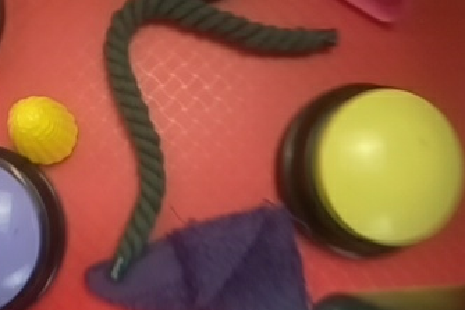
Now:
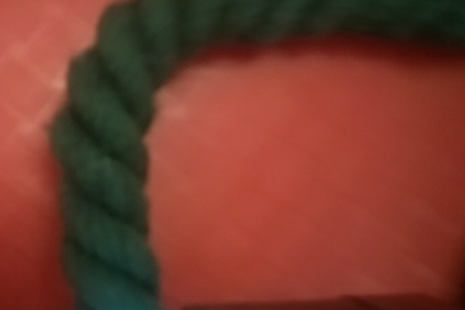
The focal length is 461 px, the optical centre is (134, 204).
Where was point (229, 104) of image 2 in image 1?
[209, 52]
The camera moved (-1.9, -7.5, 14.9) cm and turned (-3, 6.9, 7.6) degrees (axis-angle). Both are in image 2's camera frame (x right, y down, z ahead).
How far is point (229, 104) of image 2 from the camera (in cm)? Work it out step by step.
Same point in image 1: (209, 52)
Lens distortion: small
Without the rotation = (209, 52) rotated by (3, -6.9, -7.6) degrees = (131, 21)
Shift in x = 131 - 229 = -98 px
Pixels from centre = 131 - 134 = -3 px
Depth = (focal length * move right - pixels from centre * move ahead) / shift = (461 * (-1.9) - (-3) * 14.9) / (-98) = (-875.9 - (-44.7)) / (-98) = -831.2 / (-98) = 8.5 cm
